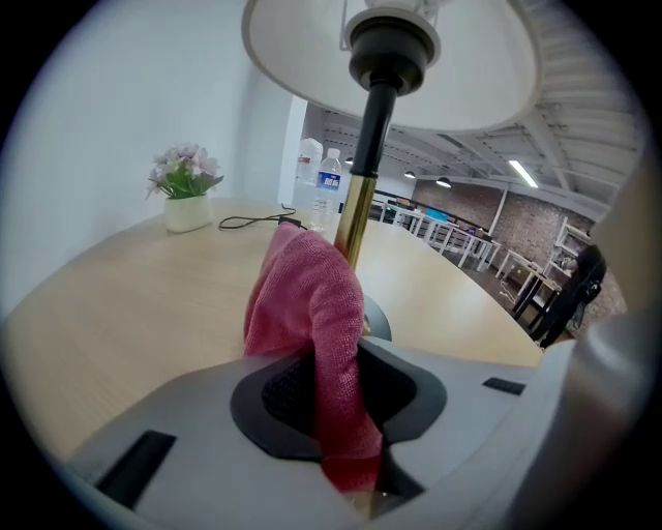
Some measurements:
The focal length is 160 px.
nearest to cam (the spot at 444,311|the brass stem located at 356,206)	The brass stem located at 356,206.
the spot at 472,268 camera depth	304.1 centimeters.
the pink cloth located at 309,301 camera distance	10.1 centimeters.
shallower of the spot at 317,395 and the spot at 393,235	The spot at 317,395.
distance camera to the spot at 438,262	43.4 centimeters.
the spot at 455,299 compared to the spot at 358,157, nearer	The spot at 358,157.
